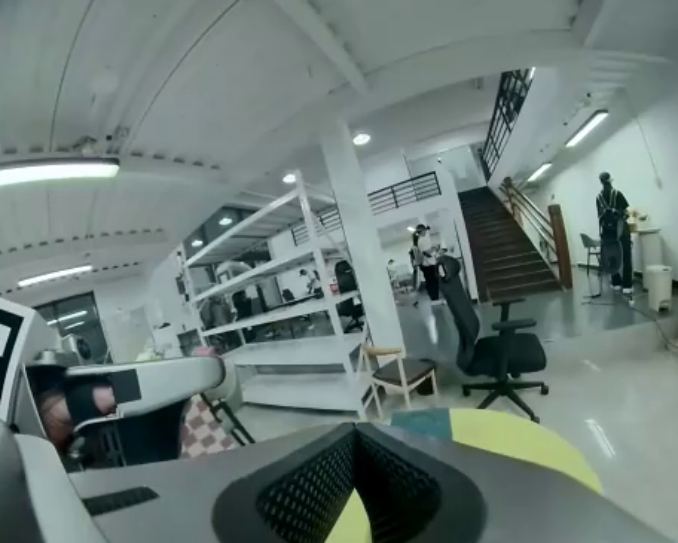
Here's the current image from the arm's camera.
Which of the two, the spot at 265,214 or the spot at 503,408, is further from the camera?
The spot at 265,214 is further away.
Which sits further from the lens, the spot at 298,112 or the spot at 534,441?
The spot at 298,112 is further away.
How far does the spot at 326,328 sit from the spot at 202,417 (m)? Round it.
About 3.3 m, straight-line.
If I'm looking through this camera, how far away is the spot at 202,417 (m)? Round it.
Approximately 1.0 m.
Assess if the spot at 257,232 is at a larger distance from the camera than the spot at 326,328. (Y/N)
N
